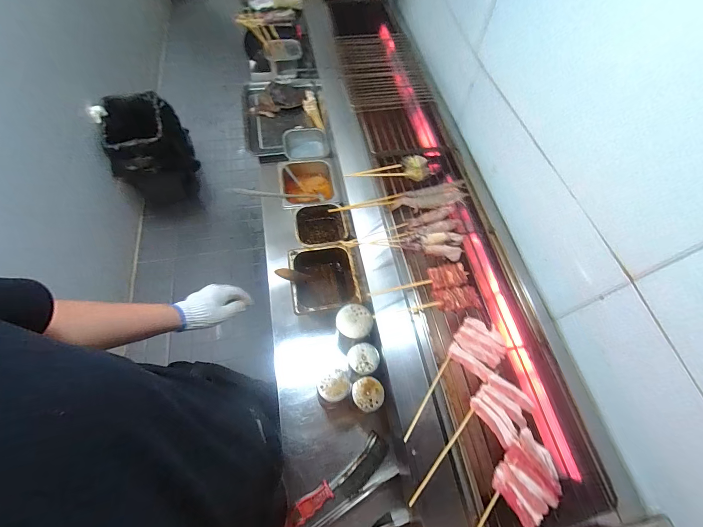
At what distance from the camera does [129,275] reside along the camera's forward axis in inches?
56.83

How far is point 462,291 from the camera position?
592 mm

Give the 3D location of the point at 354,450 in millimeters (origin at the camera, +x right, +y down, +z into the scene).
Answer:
(7, 395, 672)

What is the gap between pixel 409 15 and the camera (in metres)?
1.20

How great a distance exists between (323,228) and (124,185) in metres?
1.24

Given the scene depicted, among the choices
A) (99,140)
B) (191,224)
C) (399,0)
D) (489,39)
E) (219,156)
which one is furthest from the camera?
(219,156)

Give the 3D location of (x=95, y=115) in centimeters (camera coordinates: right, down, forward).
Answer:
(-116.4, -67.6, 145.0)

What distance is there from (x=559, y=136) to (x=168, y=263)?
1710 mm

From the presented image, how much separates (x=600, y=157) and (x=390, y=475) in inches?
33.47

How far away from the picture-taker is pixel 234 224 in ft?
5.87

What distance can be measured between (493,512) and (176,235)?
1756 millimetres

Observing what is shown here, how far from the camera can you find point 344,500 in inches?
24.72

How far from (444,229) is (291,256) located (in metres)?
0.36

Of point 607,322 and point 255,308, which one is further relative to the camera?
point 255,308

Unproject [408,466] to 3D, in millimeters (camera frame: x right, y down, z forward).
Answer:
(116, 411, 645)

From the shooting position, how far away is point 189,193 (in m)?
1.66

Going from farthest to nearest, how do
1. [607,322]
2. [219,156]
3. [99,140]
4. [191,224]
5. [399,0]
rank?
[219,156], [191,224], [99,140], [399,0], [607,322]

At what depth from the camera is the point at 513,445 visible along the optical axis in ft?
1.61

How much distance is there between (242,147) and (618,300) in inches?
81.13

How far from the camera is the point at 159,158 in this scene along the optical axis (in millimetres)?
1481

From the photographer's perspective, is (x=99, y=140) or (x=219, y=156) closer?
(x=99, y=140)

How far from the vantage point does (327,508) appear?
0.62m

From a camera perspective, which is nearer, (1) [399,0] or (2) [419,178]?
(2) [419,178]
